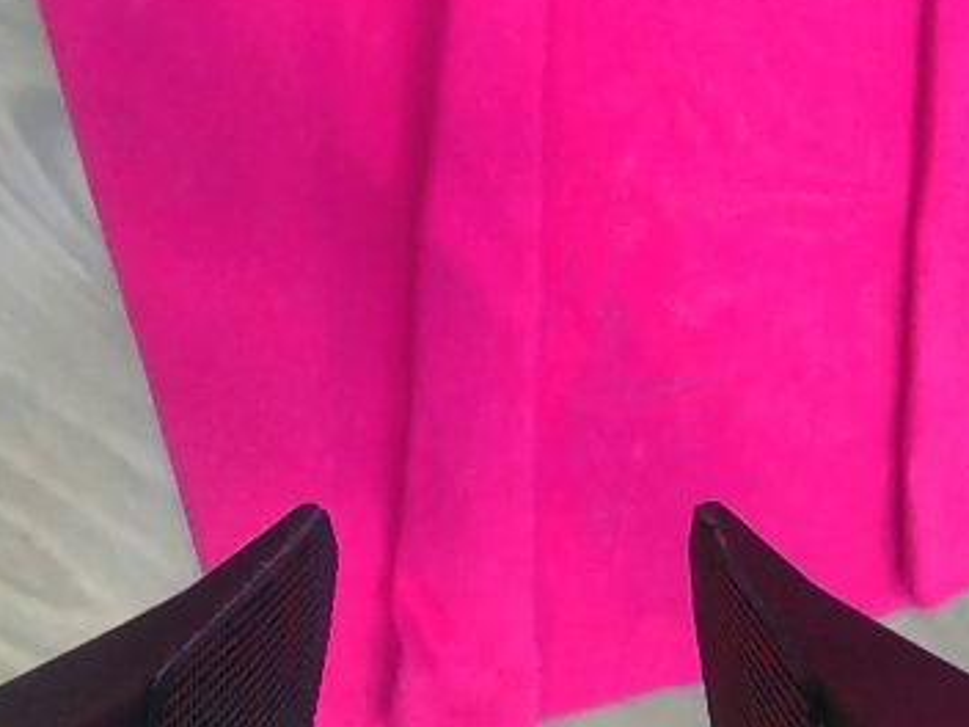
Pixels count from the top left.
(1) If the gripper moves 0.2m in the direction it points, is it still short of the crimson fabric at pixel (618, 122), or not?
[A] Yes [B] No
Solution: [B] No
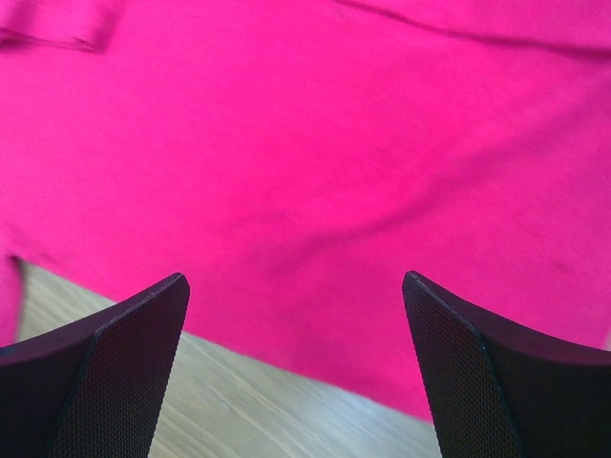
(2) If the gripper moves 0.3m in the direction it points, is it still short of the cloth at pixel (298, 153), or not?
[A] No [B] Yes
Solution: [A] No
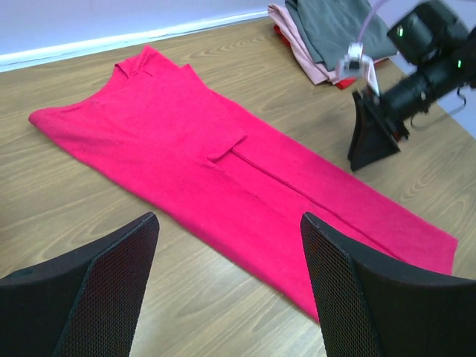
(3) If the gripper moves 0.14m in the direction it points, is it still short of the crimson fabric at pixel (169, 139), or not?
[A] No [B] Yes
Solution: [B] Yes
